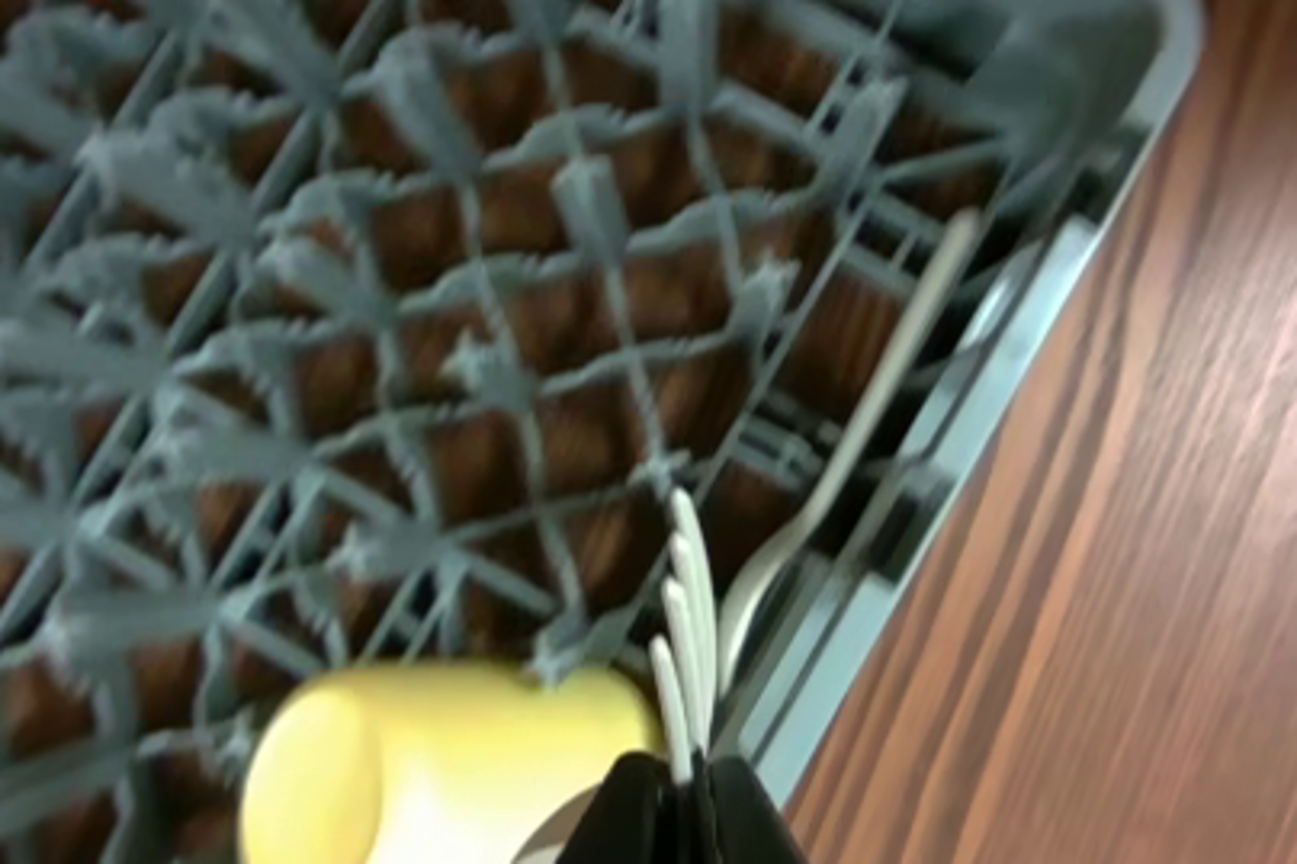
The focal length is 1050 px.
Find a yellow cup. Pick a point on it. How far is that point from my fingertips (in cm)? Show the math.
Where the fingertips would meet: pixel (674, 803), depth ≈ 9.5 cm
Yellow cup: pixel (418, 762), depth ≈ 21.2 cm
Ahead = object depth - fingertip depth = 21.2 - 9.5 = 11.7 cm
Right of the fingertips ≈ -5.2 cm
Down from the fingertips ≈ 3.5 cm
Total distance = √(ahead² + right² + down²) = √(11.7² + (-5.2)² + 3.5²) = 13.3 cm
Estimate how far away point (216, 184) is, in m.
0.324
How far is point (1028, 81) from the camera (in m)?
0.308
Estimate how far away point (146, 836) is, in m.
0.317
